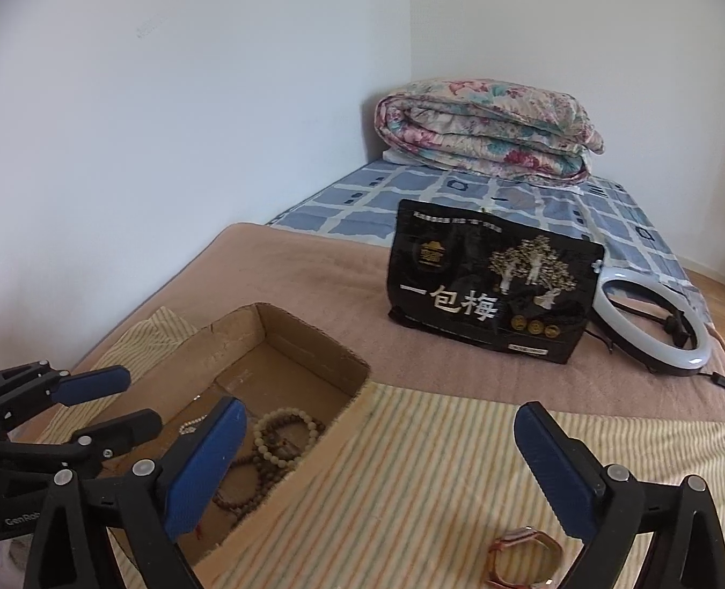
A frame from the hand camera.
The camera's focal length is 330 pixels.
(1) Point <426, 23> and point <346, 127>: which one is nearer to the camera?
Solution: point <346, 127>
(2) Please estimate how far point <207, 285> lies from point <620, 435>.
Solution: 0.596 m
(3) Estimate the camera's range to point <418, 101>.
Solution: 0.899 m
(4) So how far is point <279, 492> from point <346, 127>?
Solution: 0.998 m
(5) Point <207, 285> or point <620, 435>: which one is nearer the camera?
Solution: point <620, 435>
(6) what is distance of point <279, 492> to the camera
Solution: 0.196 m
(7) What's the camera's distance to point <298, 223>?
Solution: 0.703 m
